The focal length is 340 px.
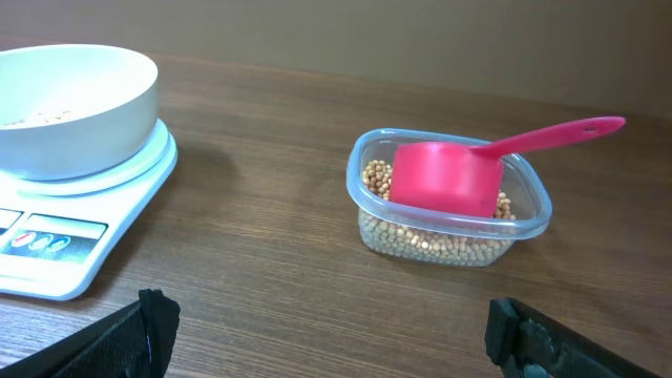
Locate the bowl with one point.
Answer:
(72, 116)

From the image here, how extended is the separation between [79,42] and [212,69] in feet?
0.884

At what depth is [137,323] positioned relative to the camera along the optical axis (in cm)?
8.0

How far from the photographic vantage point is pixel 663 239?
351 millimetres

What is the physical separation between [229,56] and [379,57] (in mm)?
264

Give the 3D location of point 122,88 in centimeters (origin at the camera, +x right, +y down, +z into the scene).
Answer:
(-22.1, -10.5, 35.5)

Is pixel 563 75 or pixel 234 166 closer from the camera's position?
pixel 234 166

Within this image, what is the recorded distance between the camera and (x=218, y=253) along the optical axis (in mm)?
292

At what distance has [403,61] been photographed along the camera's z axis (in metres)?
0.577

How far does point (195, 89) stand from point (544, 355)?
54.4 cm

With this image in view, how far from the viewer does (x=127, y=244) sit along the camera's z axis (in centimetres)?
29.1

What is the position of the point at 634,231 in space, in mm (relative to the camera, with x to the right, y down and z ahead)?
(321, 46, 358)

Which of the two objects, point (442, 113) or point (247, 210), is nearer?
point (247, 210)

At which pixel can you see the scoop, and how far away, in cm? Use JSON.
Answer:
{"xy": [446, 180], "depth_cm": 24.4}

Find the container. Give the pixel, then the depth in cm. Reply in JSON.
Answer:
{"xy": [452, 223], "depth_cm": 24.1}

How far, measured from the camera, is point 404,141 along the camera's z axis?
32.8 cm

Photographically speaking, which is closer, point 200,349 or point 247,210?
point 200,349

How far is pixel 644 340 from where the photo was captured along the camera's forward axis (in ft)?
0.861

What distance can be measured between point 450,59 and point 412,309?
1.484 feet

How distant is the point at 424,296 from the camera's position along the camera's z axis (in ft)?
0.907
